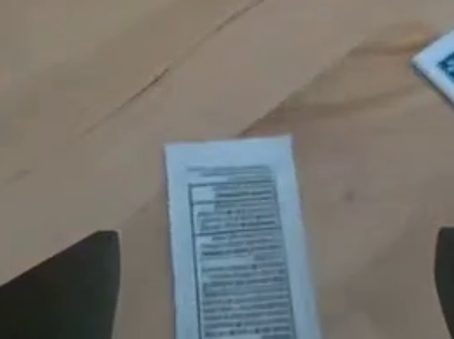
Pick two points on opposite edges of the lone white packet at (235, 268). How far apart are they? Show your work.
Actual size ≈ 3.2 cm
Edges: (172, 273), (308, 264)
Apparent size = sqrt((308 - 172)^2 + (273 - 264)^2) = 136 px
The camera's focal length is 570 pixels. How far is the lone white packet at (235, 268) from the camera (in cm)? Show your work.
Distance from the camera = focal length * actual size / apparent size = 570 * 3.2 / 136 = 13.4 cm
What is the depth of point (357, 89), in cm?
15.6
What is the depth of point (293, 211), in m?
0.139
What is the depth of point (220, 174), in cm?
14.1
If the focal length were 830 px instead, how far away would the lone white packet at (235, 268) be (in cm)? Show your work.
Distance from the camera = focal length * actual size / apparent size = 830 * 3.2 / 136 = 19.5 cm
